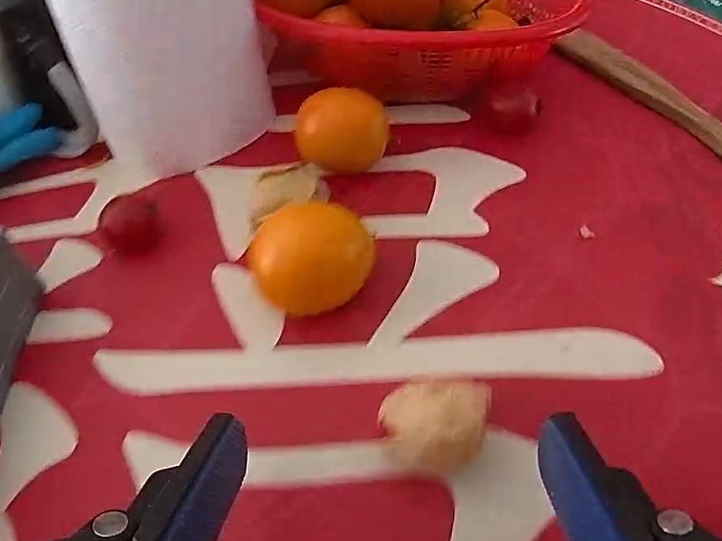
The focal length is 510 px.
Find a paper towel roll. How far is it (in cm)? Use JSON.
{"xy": [157, 33], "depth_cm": 14.8}
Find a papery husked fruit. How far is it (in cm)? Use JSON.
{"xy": [435, 424], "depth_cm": 11.9}
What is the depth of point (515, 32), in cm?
16.8
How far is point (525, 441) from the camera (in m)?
0.138
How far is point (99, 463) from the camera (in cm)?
13.2
